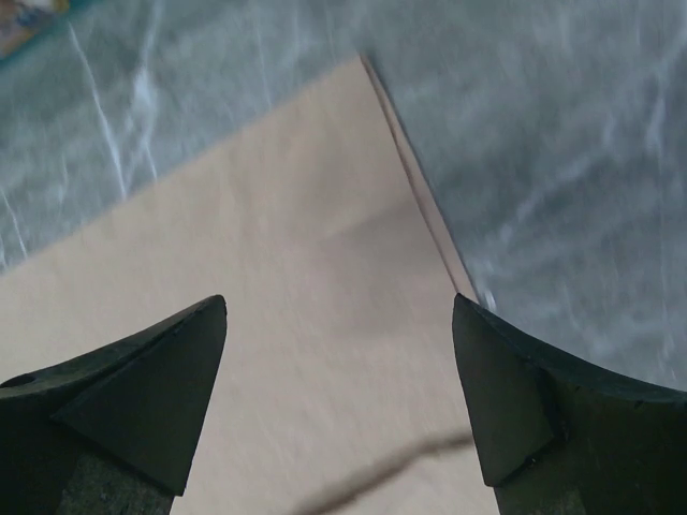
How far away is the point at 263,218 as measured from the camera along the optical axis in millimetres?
201

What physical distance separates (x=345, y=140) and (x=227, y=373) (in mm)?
140

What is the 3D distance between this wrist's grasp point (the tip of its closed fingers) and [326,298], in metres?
0.06

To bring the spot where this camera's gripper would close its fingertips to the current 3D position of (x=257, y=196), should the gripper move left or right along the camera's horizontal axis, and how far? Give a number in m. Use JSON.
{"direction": "left", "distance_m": 0.039}

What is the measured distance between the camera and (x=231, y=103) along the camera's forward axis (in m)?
0.19

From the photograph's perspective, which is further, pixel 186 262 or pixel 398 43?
pixel 186 262

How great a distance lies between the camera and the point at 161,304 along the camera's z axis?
227mm

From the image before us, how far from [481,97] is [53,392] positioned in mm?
165

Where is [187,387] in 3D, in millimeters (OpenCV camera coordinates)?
(-45, 36, 115)

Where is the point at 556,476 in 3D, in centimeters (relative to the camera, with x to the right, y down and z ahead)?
(3.6, 3.9, 7.3)

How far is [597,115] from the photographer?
0.527 feet

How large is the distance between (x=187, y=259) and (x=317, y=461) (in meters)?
0.13

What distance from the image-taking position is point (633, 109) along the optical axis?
15.8 cm

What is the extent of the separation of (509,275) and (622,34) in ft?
0.33

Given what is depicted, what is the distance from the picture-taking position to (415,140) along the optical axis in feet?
0.58

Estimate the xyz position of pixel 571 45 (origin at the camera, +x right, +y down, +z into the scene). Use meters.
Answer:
(0.082, -0.078, 0.156)

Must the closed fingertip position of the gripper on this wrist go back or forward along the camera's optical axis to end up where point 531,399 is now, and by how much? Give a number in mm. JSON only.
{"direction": "back", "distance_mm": 66}

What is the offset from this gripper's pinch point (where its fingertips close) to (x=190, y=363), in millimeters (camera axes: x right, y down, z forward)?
(-40, 12, -31)

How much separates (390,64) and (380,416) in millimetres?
167

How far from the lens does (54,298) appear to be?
24.2 centimetres

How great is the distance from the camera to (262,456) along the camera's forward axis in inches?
9.51

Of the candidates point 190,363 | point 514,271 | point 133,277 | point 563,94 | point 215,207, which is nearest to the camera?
point 190,363

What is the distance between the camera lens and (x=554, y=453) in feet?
0.24

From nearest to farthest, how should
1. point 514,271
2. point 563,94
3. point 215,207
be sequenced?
1. point 563,94
2. point 514,271
3. point 215,207

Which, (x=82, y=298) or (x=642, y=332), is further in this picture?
(x=82, y=298)

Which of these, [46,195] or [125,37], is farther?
[46,195]
